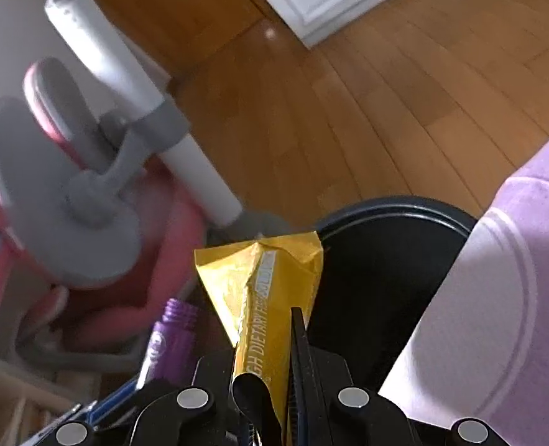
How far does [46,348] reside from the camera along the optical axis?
0.663 metres

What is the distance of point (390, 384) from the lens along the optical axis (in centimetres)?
15.2

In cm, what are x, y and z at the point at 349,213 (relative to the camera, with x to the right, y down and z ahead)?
(7.3, -0.9, 37.0)

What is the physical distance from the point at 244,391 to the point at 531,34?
4.236 ft

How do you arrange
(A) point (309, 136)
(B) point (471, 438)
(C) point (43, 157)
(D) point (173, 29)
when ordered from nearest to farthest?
(B) point (471, 438)
(C) point (43, 157)
(A) point (309, 136)
(D) point (173, 29)

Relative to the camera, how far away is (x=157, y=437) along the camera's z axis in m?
0.061

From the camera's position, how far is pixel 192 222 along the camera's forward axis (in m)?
0.738

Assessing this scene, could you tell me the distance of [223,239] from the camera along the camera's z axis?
79.4 cm

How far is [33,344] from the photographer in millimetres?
628

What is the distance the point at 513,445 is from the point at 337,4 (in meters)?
1.839

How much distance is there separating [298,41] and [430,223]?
1786mm

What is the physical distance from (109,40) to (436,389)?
592 mm

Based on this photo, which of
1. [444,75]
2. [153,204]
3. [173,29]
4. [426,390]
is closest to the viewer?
[426,390]

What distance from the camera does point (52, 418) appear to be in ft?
1.550

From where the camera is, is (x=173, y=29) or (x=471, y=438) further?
(x=173, y=29)

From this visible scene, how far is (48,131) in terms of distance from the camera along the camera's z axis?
0.598 m

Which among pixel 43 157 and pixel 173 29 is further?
pixel 173 29

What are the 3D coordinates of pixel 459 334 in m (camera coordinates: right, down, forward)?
(0.079, 0.047, 0.145)

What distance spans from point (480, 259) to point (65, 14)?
0.593 metres

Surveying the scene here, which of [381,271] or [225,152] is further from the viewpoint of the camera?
[225,152]

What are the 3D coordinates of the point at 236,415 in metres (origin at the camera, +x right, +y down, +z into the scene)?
(-0.008, 0.041, 0.074)

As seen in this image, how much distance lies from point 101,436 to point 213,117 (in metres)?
1.996

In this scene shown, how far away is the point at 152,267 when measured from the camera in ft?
2.202
